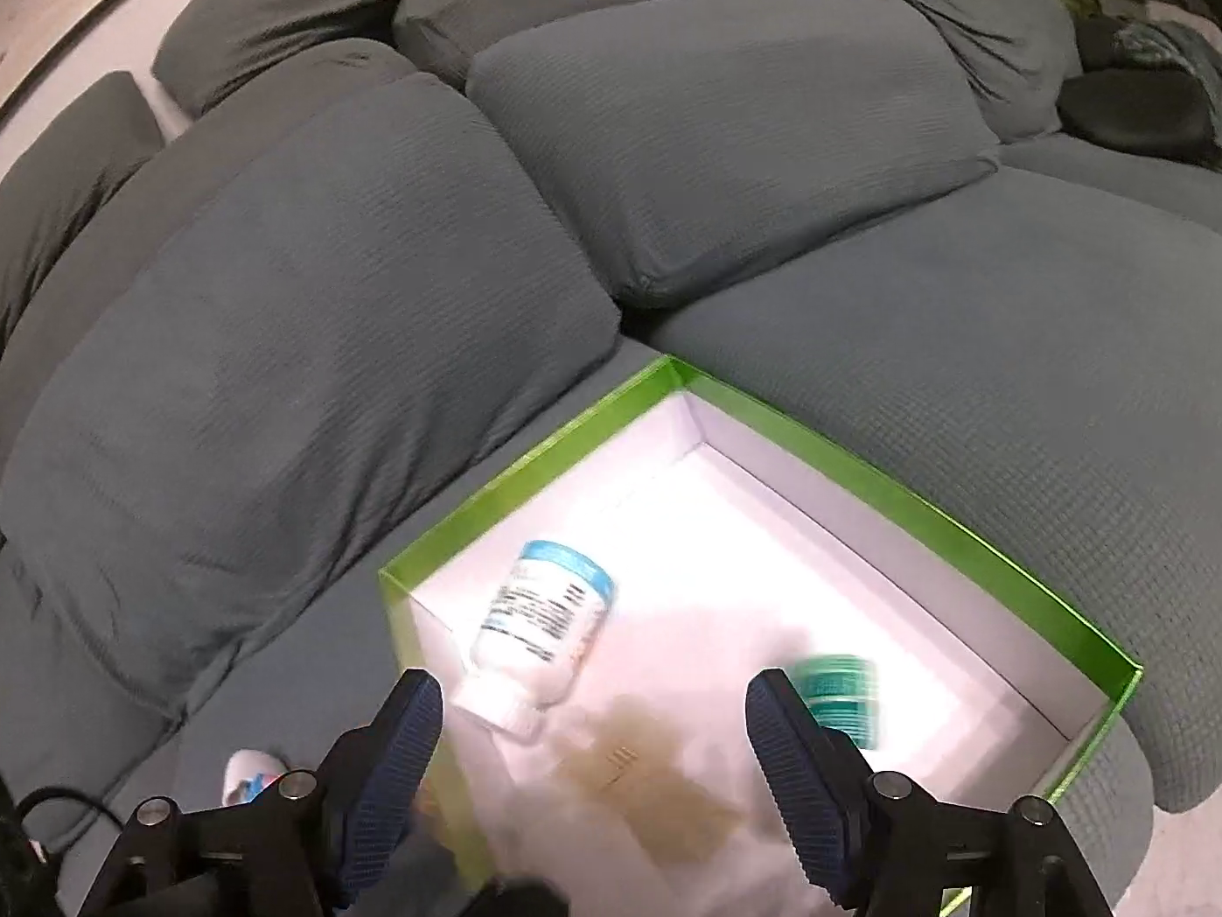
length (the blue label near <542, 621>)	3.4 inches
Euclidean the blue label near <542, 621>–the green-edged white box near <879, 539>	5.8 inches
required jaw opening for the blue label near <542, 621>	1.9 inches
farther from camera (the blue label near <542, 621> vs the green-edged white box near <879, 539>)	The blue label
